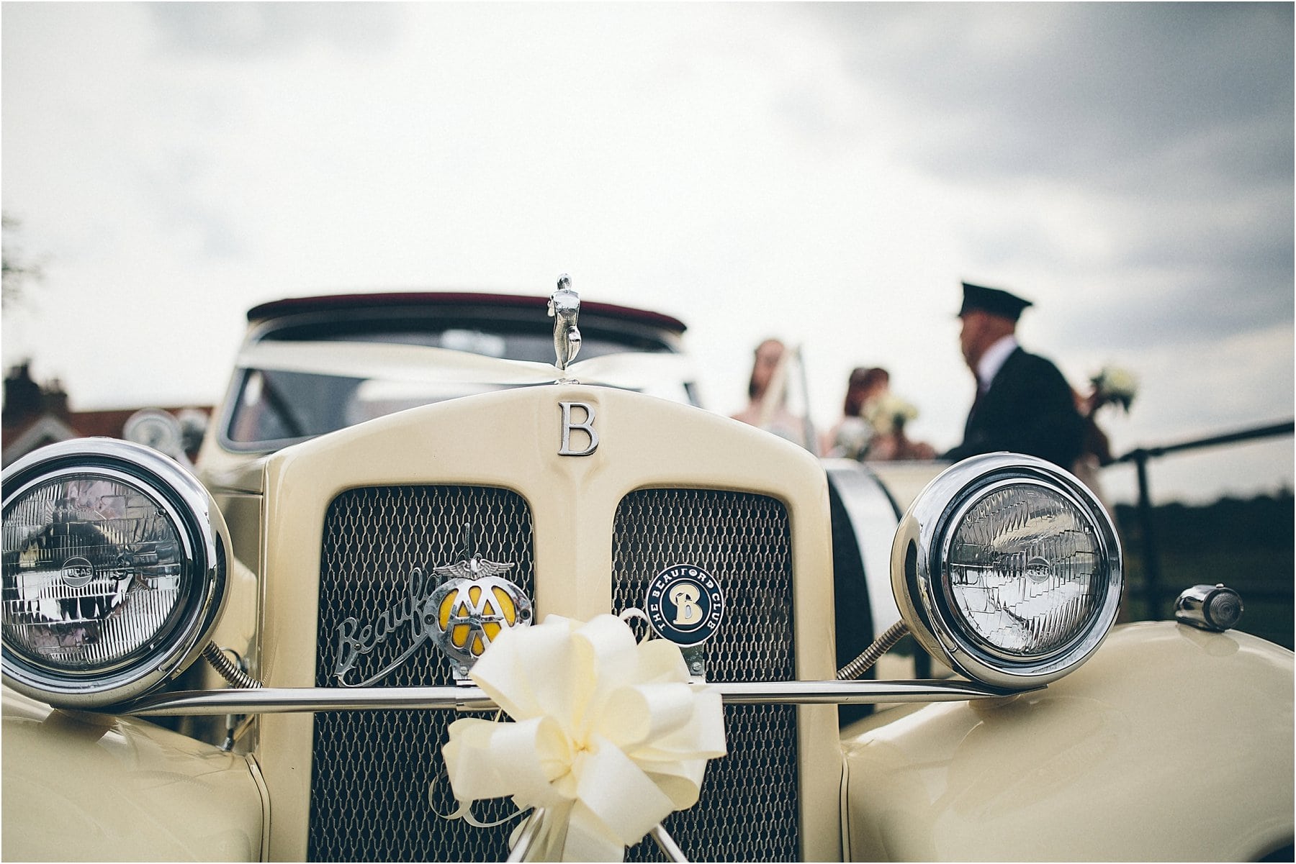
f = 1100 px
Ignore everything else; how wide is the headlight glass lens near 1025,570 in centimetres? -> 17.4 cm
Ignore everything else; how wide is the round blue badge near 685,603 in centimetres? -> 8.4 cm
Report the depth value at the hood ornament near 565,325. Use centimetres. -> Depth: 121.7 cm.
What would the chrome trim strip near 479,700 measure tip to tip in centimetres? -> I'd say 81.4 cm.
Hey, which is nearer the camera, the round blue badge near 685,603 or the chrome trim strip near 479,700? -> The chrome trim strip is nearer the lens.
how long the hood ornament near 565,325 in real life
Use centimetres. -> Probably 11.9 cm.
